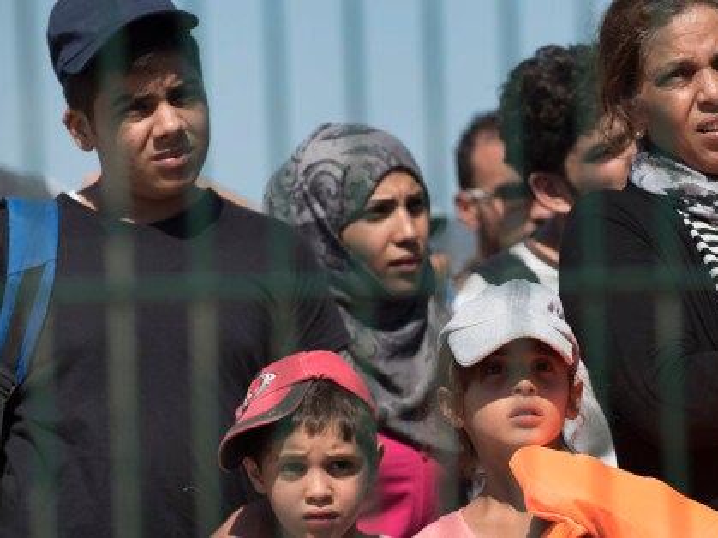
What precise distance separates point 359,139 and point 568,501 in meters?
2.03

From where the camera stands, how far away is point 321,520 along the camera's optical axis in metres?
5.75

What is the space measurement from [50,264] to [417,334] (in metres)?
1.37

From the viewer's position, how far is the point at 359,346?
6.82 meters

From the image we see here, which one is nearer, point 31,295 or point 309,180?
point 31,295

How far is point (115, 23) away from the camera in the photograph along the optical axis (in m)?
5.97

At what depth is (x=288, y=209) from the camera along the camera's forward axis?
23.4ft

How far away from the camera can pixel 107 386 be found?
18.8ft

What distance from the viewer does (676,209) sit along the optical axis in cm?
574

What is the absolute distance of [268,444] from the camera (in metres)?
5.81

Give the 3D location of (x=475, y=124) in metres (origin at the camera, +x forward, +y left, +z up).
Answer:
(8.58, -0.26, 0.32)

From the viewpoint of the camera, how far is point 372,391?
6.78 meters

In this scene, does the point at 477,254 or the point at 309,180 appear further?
the point at 477,254

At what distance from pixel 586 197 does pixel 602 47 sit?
0.45 m

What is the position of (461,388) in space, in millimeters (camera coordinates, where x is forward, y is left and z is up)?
(5850, -156, -180)

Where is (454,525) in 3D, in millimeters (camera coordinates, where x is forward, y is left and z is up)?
(5592, -139, -371)

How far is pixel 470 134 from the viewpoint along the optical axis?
28.4ft

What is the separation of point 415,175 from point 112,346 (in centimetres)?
150

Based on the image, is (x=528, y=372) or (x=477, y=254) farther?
(x=477, y=254)

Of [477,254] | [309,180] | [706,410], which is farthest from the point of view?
[477,254]

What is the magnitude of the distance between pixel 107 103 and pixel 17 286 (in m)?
0.45

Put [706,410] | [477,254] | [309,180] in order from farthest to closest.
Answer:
[477,254] > [309,180] > [706,410]

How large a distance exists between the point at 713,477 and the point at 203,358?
0.84 metres
